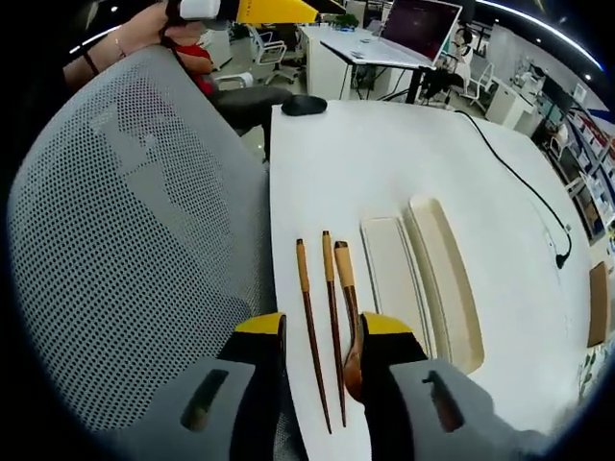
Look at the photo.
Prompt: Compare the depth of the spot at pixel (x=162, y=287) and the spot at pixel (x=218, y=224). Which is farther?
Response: Probably the spot at pixel (x=218, y=224).

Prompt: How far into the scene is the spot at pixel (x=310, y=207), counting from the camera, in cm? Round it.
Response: The camera is 27 cm from the spot at pixel (x=310, y=207).

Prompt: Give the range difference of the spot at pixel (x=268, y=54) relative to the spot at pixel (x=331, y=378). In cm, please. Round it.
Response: 182 cm.

